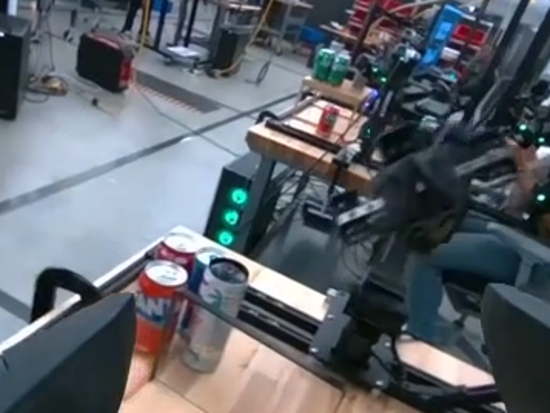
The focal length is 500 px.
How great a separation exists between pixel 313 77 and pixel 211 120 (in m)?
2.441

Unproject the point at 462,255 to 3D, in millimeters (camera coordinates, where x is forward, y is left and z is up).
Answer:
(1764, -652, -171)

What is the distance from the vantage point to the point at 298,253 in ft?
8.561

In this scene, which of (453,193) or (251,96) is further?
(251,96)

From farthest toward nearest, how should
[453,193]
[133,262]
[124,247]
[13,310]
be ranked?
[124,247]
[13,310]
[133,262]
[453,193]

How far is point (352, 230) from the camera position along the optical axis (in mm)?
525

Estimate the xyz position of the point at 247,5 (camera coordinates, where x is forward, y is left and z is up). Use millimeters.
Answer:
(5242, 295, 2076)

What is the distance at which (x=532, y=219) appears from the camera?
69.69 inches

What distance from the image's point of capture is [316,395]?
0.713m

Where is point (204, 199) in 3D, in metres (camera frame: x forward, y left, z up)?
(3.135, 0.450, 0.041)

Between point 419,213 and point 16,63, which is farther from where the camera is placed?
point 16,63

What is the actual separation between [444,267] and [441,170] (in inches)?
54.66

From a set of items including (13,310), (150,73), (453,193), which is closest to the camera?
(453,193)

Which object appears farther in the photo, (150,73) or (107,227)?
(150,73)

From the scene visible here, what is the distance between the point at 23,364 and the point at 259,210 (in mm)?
2193

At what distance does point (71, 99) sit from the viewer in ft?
13.069

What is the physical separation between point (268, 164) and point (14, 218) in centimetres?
128.2

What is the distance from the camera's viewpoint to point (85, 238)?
2.371 meters

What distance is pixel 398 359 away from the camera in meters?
0.785

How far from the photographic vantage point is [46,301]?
0.709 metres

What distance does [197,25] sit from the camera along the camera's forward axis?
560.4 centimetres

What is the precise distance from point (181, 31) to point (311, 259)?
382.5 cm

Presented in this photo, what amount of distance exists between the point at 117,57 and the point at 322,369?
408.1cm
